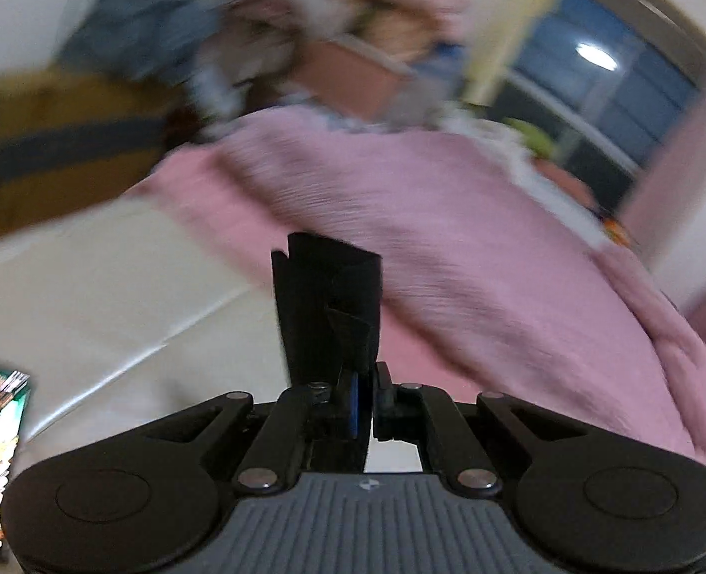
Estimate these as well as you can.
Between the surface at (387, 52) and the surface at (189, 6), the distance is 0.976 m.
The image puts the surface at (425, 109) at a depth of 1.960 m.
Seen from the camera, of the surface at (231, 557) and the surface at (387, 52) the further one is the surface at (387, 52).
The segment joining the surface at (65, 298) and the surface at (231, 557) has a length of 0.352 m.
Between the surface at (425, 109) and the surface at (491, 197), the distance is 1.107 m.
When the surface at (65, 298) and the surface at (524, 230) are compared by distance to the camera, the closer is the surface at (65, 298).
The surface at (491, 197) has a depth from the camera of 1.136 m.
